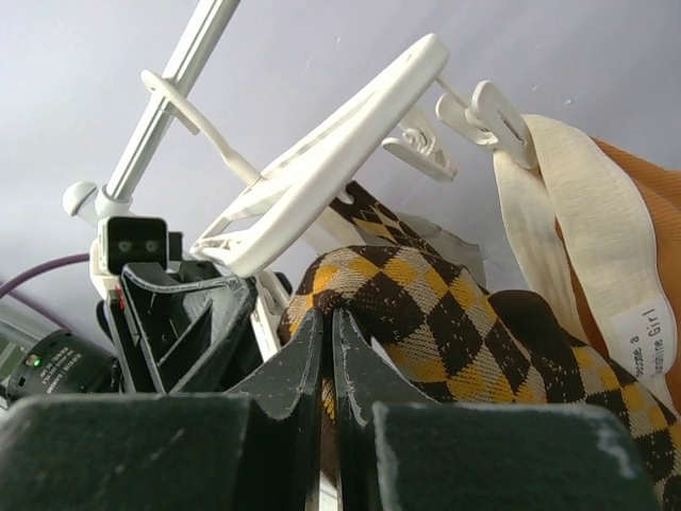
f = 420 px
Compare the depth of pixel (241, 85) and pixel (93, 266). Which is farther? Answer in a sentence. Pixel (241, 85) is deeper.
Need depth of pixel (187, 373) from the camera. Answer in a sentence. I'd estimate 7.9in.
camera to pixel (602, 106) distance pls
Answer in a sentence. It's about 24.1in away.
